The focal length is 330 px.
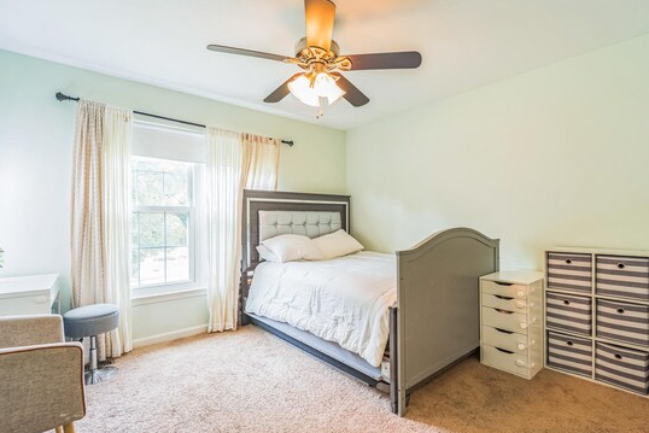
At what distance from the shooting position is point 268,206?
3812 mm

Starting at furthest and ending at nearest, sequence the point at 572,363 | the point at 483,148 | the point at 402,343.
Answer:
1. the point at 483,148
2. the point at 572,363
3. the point at 402,343

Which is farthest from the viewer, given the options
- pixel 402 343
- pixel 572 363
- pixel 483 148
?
pixel 483 148

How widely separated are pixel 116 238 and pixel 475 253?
121 inches

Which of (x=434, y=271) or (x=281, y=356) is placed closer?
(x=434, y=271)

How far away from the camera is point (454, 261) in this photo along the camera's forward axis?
2353mm

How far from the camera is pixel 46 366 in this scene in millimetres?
1344

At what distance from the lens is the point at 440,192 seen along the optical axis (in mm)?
3458

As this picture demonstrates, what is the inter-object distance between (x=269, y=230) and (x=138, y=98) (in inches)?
70.0

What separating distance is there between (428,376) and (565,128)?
88.3 inches

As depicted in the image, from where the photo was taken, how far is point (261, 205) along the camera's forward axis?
3.76 m

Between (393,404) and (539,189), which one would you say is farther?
(539,189)

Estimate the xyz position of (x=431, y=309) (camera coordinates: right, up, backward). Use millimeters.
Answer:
(716, -619, -2131)

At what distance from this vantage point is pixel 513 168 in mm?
2882

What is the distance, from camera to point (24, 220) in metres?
2.67

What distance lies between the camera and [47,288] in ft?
7.19

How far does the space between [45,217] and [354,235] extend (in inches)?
126

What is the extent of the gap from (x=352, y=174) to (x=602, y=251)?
295 centimetres

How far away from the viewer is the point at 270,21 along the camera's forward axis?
7.09ft

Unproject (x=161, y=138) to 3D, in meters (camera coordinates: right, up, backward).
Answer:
(-1.58, 0.76, -3.28)

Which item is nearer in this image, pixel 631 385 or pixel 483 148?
pixel 631 385

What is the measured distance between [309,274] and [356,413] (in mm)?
1125

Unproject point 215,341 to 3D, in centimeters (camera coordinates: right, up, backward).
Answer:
(-104, -121, -320)
